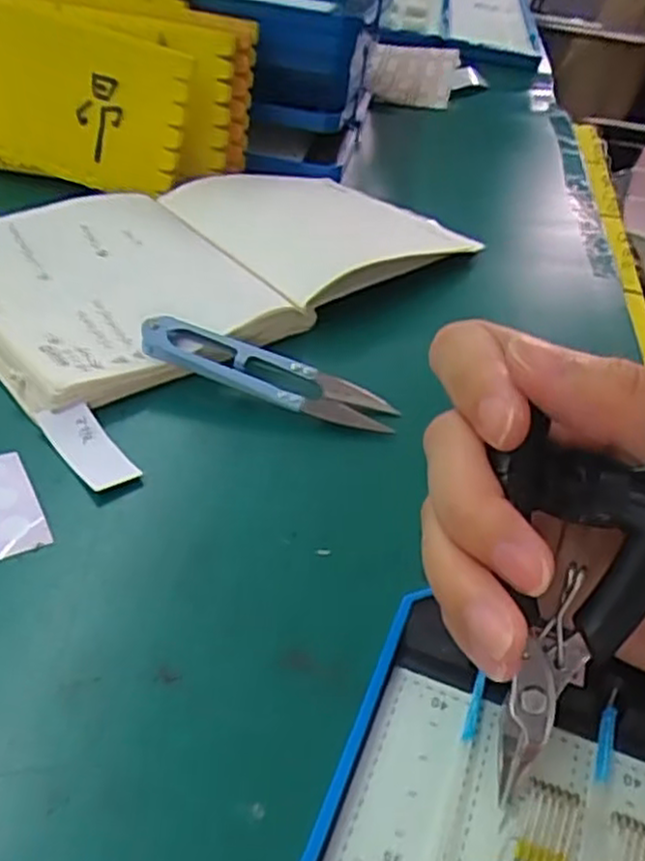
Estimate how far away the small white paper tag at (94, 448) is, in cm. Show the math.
Edges: (35, 415), (141, 478)
Physical size: about 4.4 cm
Apparent size = sqrt((141 - 35)^2 + (478 - 415)^2) = 123 px
Focal length: about 740 px
Distance from the camera = focal length * physical size / apparent size = 740 * 4.4 / 123 = 26.5 cm
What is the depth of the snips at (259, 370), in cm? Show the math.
Edges: (142, 326), (396, 417)
Physical size: about 10.7 cm
Apparent size = sqrt((396 - 142)^2 + (417 - 326)^2) = 270 px
Distance from the camera = focal length * physical size / apparent size = 740 * 10.7 / 270 = 29.3 cm
